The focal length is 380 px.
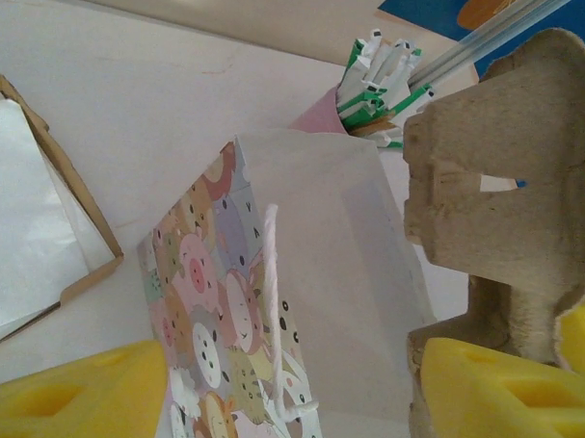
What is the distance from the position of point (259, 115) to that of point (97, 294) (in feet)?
1.115

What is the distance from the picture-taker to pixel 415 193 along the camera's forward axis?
151mm

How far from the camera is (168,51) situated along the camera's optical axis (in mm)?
516

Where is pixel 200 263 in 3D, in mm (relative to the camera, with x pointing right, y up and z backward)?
(-65, -32, -270)

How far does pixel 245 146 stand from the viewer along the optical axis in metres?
0.211

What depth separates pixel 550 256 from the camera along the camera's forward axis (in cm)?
12.1

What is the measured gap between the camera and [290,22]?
2.009 feet

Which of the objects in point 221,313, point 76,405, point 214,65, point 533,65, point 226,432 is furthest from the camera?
point 214,65

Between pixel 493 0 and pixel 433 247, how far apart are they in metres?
0.731

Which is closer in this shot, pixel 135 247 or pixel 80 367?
pixel 80 367

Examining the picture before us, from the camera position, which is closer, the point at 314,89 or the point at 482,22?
the point at 314,89

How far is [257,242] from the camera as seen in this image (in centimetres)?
20.2

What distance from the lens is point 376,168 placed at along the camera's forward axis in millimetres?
271

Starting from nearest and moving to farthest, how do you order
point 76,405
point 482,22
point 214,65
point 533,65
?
point 76,405, point 533,65, point 214,65, point 482,22

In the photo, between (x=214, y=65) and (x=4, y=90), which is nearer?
(x=4, y=90)

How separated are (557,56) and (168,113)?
0.452 metres

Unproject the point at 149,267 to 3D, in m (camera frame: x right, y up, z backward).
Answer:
(-0.146, -0.049, -0.384)

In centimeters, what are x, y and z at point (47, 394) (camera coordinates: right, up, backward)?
(-4.6, -3.3, -7.1)

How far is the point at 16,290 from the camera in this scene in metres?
0.327

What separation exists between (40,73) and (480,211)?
0.472m

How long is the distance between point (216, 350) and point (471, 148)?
216 millimetres

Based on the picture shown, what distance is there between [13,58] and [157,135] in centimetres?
16.5

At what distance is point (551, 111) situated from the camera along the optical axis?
117 mm
